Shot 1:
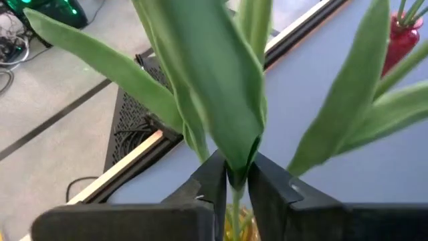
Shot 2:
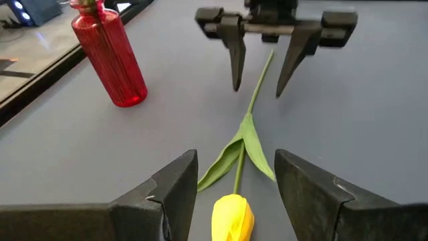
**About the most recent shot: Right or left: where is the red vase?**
left

